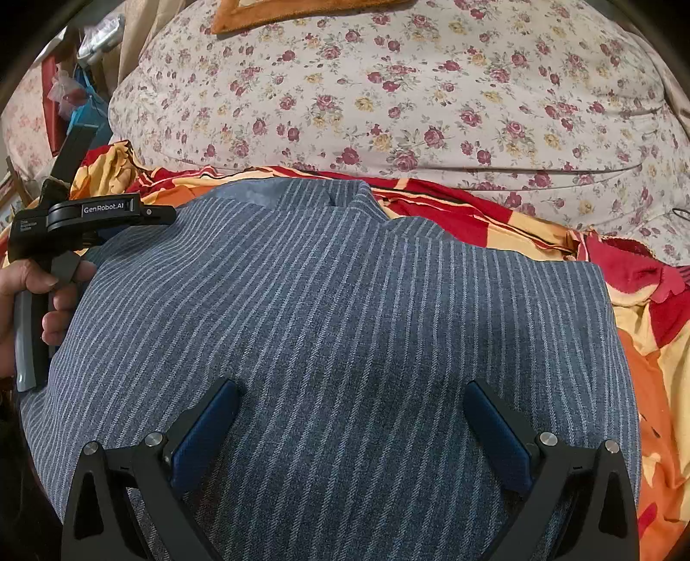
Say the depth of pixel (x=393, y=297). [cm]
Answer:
13.9 centimeters
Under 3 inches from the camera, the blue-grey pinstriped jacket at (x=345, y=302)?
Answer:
no
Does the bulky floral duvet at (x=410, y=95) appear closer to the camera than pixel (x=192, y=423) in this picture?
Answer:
no
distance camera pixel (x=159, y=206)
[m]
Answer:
0.183 meters
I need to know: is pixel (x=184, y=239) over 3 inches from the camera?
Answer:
yes
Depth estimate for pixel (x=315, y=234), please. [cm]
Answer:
16.6 centimeters
